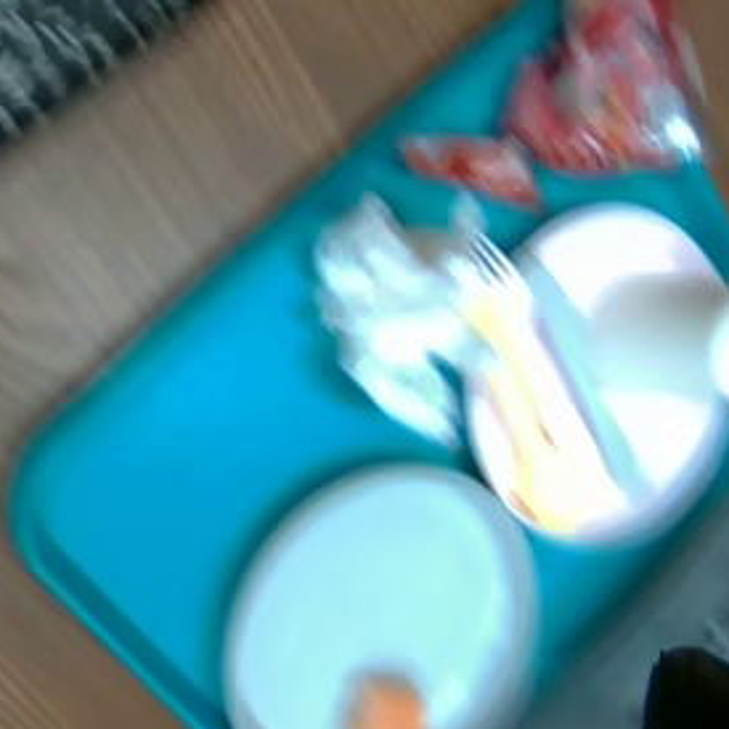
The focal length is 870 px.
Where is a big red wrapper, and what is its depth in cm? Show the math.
Position in the image: (597, 110)
Edge pixels: (521, 78), (686, 53)
Apparent span = √((686 - 521)² + (78 - 53)²) = 167 px
Real span ≈ 8.9 cm
Depth = focal length × real span / apparent span = 870 × 8.9 / 167 = 46.4 cm
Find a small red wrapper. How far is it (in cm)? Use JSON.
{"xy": [481, 163], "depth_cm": 42.2}
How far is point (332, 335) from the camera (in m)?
0.43
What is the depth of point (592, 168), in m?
0.45
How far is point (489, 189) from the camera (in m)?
0.43
